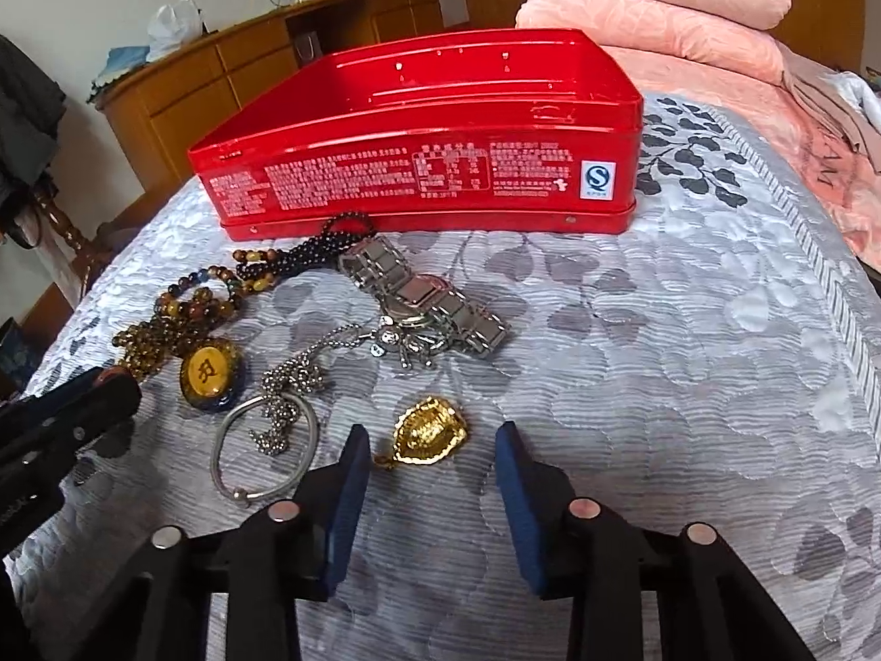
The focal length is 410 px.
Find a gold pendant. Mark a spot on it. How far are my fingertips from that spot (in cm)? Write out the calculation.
Where the fingertips would meet: at (435, 441), depth ≈ 12.9 cm
Gold pendant: at (429, 430), depth ≈ 12.7 cm
Ahead = object depth - fingertip depth = 12.7 - 12.9 = -0.2 cm
Right of the fingertips ≈ -0.2 cm
Down from the fingertips ≈ -0.4 cm
Total distance = √(ahead² + right² + down²) = √((-0.2)² + (-0.2)² + (-0.4)²) = 0.5 cm
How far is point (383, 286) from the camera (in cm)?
16.8
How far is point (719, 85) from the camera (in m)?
0.505
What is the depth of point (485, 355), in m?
0.149
